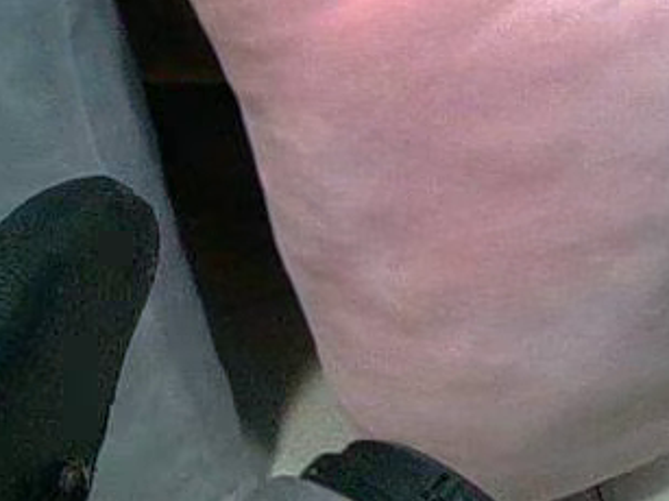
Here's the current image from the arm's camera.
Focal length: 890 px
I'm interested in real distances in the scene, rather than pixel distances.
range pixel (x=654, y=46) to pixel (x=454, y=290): 12.6 cm
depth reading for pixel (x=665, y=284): 36.3 cm
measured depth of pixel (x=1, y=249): 7.9 cm
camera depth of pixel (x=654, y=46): 29.7 cm
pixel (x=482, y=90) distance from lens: 30.3 cm
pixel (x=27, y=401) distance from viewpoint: 7.0 cm
